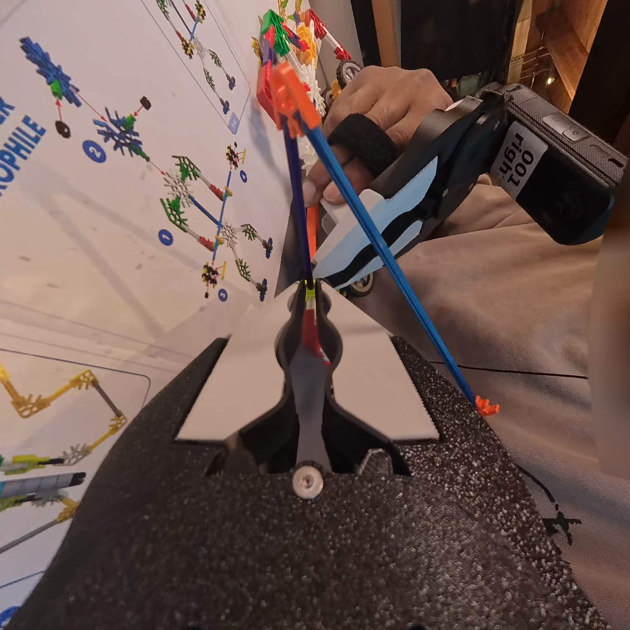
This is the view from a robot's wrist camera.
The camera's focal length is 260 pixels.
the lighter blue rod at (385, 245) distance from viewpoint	10.2 centimeters
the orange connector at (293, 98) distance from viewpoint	7.2 centimeters
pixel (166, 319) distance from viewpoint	11.1 centimeters
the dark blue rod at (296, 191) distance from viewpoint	10.0 centimeters
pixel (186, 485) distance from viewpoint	5.5 centimeters
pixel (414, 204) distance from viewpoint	16.3 centimeters
